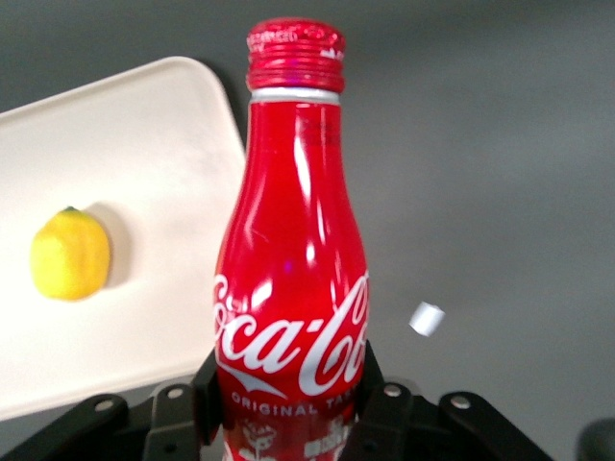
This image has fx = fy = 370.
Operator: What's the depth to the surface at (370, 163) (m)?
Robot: I'd say 0.309 meters.
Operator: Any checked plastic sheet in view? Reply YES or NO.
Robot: NO
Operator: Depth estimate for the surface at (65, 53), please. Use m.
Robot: 0.289 meters, roughly.
